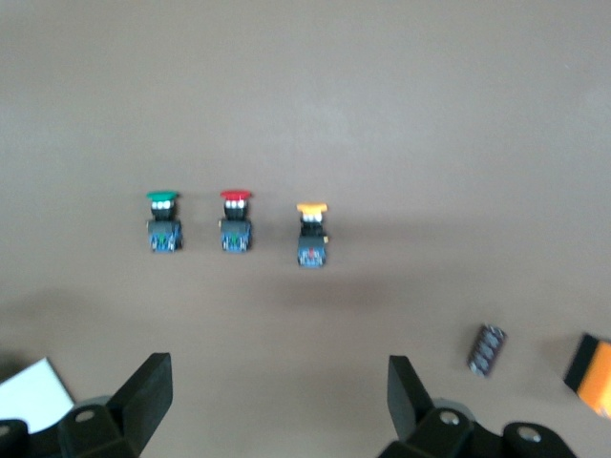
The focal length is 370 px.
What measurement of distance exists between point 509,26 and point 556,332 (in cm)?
39.5

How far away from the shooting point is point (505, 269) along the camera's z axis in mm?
482

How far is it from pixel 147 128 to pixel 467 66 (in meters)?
0.414

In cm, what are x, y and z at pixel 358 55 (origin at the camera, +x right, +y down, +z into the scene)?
(6.2, -21.5, 45.3)

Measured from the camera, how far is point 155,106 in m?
0.482

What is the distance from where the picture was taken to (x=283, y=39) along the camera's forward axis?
1.497 ft

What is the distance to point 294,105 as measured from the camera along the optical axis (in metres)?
0.469

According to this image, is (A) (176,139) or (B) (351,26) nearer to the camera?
(B) (351,26)

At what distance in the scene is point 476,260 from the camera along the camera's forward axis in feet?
1.584

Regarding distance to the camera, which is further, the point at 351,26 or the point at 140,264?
the point at 140,264

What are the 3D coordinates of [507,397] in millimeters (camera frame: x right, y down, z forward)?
(278, 233, 510)

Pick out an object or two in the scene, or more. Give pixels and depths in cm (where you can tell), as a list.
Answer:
- orange box (597, 374)
- green-capped button (163, 221): 48.2 cm

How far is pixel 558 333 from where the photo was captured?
49.0 cm

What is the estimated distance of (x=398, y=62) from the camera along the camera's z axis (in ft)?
1.479

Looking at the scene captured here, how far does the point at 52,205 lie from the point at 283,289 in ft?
1.135

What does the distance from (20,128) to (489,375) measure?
0.710 metres

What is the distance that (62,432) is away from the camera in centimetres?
9.8

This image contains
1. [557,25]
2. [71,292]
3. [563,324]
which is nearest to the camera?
[557,25]
